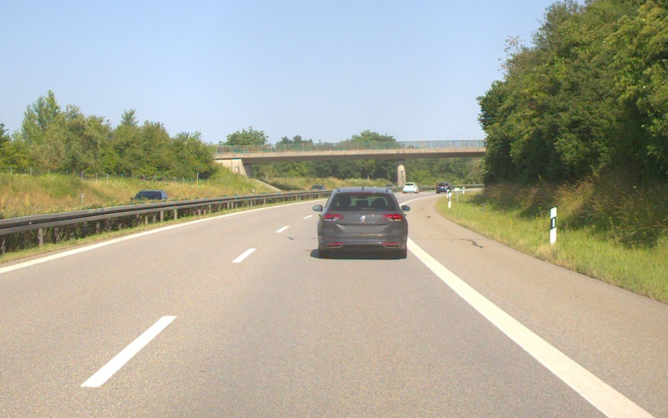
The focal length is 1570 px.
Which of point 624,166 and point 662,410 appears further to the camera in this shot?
point 624,166

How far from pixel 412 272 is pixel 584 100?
37.4 meters

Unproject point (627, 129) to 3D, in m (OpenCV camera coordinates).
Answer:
(9.63, -2.59, 51.54)

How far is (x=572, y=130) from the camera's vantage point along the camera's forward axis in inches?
2567

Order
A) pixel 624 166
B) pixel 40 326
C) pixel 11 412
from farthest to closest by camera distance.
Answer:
pixel 624 166 > pixel 40 326 > pixel 11 412

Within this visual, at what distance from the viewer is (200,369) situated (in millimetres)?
12558

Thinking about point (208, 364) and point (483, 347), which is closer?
point (208, 364)

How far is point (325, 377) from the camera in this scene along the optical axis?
12.3 meters

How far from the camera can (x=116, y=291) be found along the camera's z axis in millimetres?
21029

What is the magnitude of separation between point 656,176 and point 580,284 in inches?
1098

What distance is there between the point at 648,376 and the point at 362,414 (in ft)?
10.5

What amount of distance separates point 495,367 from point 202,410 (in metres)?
3.44

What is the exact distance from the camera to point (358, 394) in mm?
11236

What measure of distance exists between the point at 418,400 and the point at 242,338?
4365mm

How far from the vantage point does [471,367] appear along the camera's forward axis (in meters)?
13.0

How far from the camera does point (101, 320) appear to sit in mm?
16734

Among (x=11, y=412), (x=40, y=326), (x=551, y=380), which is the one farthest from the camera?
(x=40, y=326)

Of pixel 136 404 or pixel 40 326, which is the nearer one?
pixel 136 404

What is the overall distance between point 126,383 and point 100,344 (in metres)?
2.83

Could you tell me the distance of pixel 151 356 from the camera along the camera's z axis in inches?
527

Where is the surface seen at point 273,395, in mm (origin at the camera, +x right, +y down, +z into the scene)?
(-426, 1308, 11122)

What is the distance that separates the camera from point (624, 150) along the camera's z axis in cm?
5200

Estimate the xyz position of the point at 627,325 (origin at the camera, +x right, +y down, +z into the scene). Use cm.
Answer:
(317, 125, 1698)
